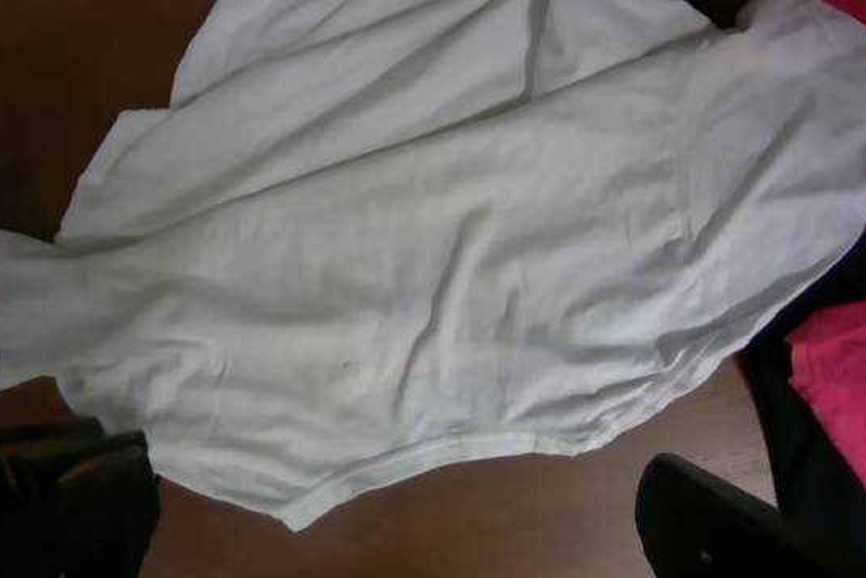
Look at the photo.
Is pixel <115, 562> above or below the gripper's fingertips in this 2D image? below
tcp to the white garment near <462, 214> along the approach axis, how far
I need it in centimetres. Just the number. 28.9
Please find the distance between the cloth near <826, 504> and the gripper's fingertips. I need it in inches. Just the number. 14.5
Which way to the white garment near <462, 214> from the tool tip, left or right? right
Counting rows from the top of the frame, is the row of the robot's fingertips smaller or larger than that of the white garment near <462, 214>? larger
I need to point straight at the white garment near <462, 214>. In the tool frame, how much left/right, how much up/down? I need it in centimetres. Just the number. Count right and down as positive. (4.6, 3.6)
